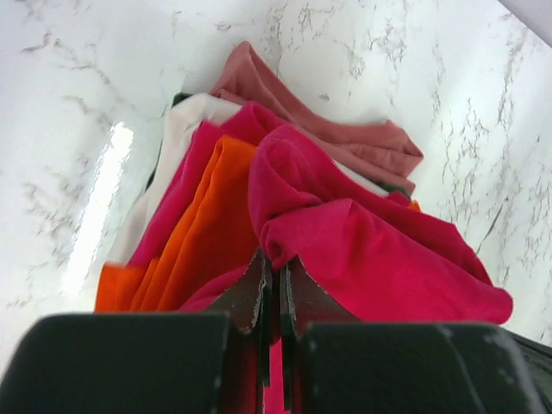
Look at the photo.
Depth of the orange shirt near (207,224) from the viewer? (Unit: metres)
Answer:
It's about 0.198 meters away.
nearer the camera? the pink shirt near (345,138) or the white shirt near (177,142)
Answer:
Looks like the white shirt.
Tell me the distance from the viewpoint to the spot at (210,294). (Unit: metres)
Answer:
0.179 meters.
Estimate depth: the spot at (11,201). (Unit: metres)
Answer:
It's roughly 0.275 meters from the lens.
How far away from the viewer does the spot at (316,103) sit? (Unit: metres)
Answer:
It's about 0.327 meters away.
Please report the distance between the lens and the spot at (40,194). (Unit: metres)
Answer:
The spot at (40,194) sits about 0.280 meters away.
